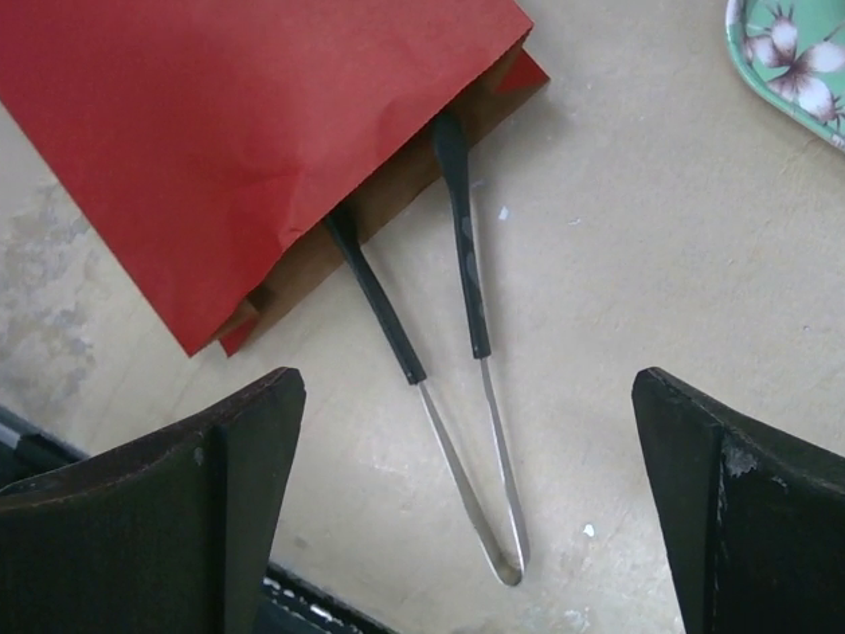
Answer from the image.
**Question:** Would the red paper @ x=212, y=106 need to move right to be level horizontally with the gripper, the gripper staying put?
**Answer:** Yes.

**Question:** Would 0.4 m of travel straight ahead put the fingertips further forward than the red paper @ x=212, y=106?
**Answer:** Yes.

